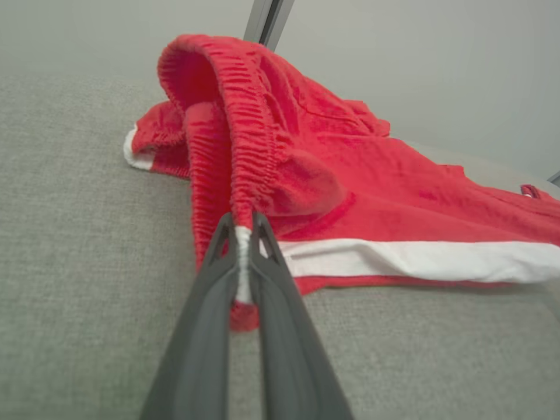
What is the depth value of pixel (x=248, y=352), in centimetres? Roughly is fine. 12
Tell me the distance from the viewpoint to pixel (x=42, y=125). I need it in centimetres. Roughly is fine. 16
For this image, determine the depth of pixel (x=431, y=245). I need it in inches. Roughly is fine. 7
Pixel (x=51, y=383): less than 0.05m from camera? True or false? false
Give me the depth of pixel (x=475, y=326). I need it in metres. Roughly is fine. 0.18
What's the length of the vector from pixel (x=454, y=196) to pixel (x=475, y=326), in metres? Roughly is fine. 0.10
